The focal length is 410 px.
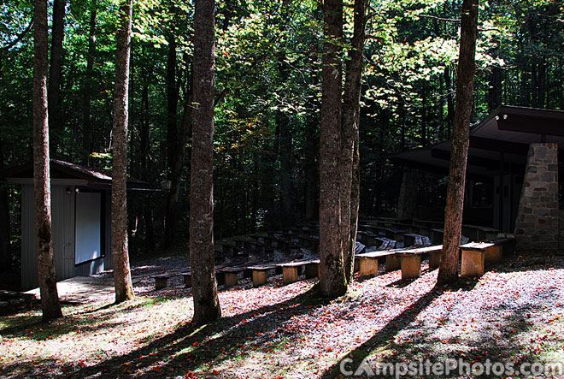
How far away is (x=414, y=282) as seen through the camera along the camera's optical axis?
7.04 metres

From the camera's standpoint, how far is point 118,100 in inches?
305

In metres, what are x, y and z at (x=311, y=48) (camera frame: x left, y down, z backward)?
(-0.52, -2.48, -7.19)

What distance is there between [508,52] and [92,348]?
1881cm

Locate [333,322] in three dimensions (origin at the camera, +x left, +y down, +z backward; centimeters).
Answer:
(-70, 179, -547)

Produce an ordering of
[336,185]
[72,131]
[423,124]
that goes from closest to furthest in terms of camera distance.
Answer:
[336,185], [72,131], [423,124]

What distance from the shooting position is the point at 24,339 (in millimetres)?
5917

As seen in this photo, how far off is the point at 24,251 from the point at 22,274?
24.9 inches

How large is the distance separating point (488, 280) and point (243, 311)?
156 inches

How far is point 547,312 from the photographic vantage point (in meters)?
4.83

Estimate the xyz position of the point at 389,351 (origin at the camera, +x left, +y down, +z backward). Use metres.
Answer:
(-1.13, 1.71, -4.28)

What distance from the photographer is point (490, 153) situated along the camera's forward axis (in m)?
12.6

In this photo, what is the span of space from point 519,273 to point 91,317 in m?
7.36

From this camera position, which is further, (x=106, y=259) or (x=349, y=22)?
(x=106, y=259)

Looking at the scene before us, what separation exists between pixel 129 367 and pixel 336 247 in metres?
3.26

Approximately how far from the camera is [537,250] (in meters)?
8.64

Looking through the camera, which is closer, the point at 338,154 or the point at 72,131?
the point at 338,154

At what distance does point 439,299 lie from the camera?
5.89 metres

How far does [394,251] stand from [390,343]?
13.2 feet

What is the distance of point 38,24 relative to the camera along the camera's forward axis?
6708mm

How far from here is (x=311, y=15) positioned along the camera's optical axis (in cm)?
1300

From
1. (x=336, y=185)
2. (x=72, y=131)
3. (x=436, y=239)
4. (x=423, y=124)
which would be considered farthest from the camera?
(x=423, y=124)

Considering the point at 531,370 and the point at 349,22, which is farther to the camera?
the point at 349,22
